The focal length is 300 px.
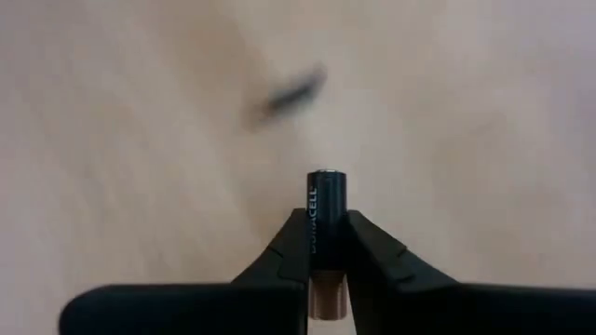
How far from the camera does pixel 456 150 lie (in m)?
0.17

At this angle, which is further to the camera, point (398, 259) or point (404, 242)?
point (404, 242)

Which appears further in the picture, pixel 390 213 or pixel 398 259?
pixel 390 213

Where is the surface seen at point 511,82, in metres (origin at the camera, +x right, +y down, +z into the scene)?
(0.124, -0.051, 0.174)

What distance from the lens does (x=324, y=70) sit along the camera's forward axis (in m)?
0.16

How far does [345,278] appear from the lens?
0.09 meters

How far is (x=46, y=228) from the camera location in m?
0.14

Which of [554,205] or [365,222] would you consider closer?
[365,222]

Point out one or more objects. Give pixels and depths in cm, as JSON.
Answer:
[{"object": "dark battery", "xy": [324, 216], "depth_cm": 9.6}]

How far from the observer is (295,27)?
166 mm

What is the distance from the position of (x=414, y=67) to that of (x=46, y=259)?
0.21 m

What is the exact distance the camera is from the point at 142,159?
0.15 m

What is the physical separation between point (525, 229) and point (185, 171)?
7.21 inches

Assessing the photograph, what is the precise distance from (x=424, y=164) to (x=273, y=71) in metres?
0.10

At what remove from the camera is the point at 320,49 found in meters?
0.17

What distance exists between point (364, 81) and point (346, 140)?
3.5 centimetres

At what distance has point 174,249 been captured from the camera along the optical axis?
5.67 inches

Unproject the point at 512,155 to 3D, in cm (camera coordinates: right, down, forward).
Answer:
(12.0, -0.8, 16.8)
